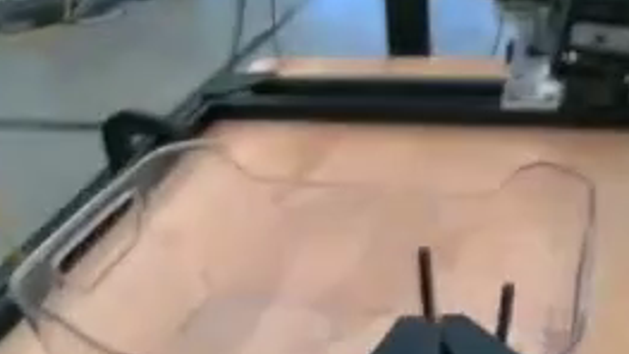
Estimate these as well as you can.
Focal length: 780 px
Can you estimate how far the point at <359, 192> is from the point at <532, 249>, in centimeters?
About 15.3 centimeters apart.

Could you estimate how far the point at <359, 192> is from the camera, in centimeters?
It's about 61.7 centimeters away.

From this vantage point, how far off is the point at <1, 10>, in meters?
Estimated at 4.403 meters.

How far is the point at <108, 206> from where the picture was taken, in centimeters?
It's roughly 60.8 centimeters from the lens.

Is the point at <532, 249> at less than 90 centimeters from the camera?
Yes.

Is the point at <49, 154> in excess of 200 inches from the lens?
No.

